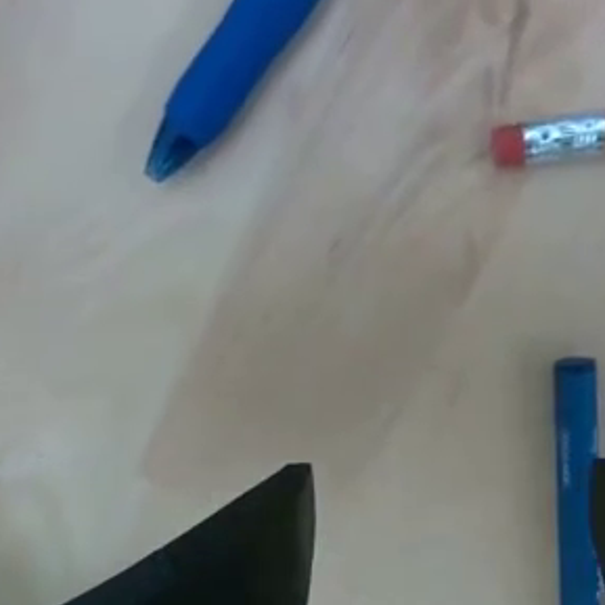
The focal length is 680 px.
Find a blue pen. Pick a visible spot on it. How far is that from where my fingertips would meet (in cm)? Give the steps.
Where the fingertips would meet: at (448, 491), depth ≈ 11.0 cm
Blue pen: at (233, 84), depth ≈ 11.9 cm
Ahead = object depth − fingertip depth = 11.9 − 11.0 = 0.9 cm
Right of the fingertips ≈ -3.7 cm
Down from the fingertips ≈ -7.0 cm
Straight-line distance = √(ahead² + right² + down²) = √(0.9² + (-3.7)² + (-7.0)²) = 8.0 cm
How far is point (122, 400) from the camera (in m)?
0.135
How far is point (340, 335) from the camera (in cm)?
13.0
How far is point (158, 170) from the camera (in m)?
0.123
